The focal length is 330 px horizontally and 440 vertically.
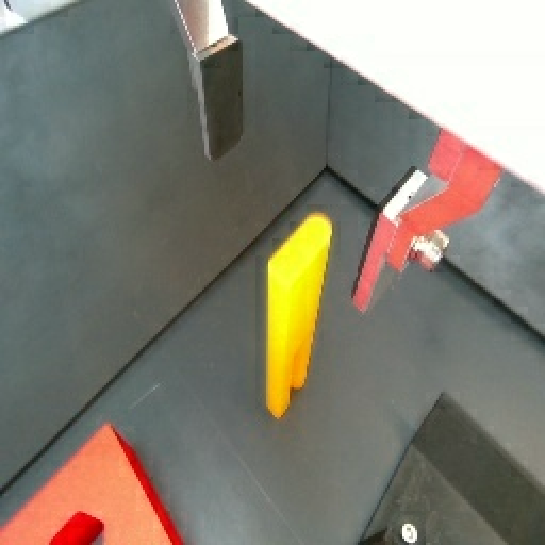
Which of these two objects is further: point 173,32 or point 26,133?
point 173,32

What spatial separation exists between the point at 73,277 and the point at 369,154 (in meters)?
0.317

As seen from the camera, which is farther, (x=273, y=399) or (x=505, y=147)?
(x=273, y=399)

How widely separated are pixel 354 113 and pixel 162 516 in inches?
14.13

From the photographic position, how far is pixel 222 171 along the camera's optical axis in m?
0.335

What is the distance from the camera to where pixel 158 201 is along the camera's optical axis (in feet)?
0.994

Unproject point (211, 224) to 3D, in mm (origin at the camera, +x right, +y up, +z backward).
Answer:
(-54, 37, -332)

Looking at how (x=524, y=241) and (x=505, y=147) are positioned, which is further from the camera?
(x=524, y=241)

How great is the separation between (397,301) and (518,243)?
118mm

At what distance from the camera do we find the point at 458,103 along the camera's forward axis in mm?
69

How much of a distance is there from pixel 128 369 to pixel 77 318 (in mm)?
56

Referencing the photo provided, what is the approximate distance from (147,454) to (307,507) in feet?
0.427

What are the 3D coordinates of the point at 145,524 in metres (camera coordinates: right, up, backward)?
(-0.074, -0.115, -0.202)

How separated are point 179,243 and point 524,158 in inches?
11.16

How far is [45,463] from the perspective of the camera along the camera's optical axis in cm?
26.5

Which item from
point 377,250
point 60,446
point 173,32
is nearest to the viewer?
point 377,250

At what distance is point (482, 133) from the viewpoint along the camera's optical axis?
68mm

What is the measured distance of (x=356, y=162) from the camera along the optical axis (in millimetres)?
391

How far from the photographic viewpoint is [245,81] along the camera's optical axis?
1.127 feet

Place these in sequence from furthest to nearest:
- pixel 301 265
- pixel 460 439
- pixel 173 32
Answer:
1. pixel 173 32
2. pixel 460 439
3. pixel 301 265

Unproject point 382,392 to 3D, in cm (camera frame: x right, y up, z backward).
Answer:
(10.1, -7.8, -29.1)

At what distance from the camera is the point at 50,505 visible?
0.679ft

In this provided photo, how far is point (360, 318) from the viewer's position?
32.4cm
